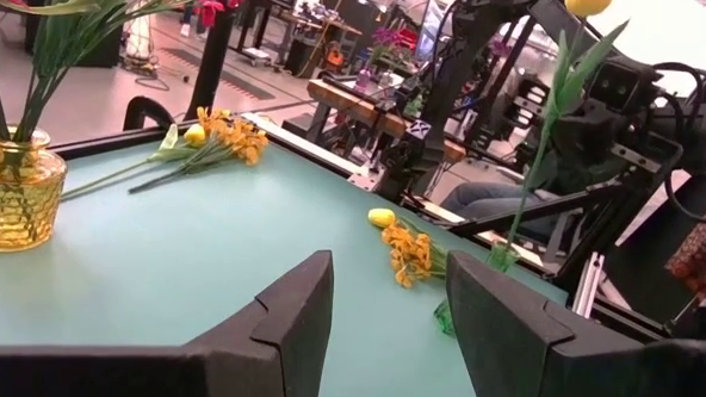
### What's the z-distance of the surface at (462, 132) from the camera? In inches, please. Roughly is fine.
It's roughly 93 in from the lens.

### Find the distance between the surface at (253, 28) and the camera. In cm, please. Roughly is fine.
Estimated at 553 cm.

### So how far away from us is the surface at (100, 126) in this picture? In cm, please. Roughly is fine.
Maybe 256 cm.

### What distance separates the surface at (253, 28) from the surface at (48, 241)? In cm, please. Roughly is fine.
Looks like 583 cm.

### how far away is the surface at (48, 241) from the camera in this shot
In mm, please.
About 368 mm.

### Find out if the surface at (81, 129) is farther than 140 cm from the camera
Yep.

